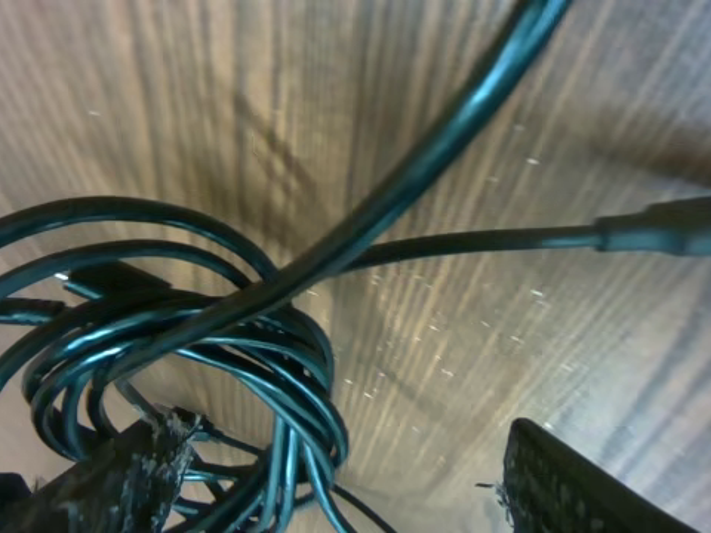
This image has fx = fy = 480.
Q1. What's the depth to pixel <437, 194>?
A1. 12.7cm

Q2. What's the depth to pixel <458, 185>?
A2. 12.3cm

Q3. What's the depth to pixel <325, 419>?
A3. 12.8cm

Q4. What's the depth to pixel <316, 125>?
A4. 12.5cm

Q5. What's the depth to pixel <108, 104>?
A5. 14.6cm

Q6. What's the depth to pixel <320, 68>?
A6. 11.4cm

